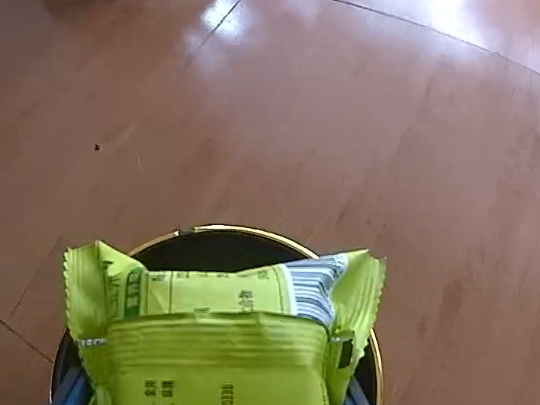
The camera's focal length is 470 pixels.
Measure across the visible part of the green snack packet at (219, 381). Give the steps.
Actual size: about 6.0 cm
Endpoints: (88, 382), (350, 381)
Size in the image = sqrt((350 - 88)^2 + (382 - 381)^2) = 262 px
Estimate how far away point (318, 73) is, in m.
0.730
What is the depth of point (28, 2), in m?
1.043
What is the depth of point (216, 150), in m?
0.711
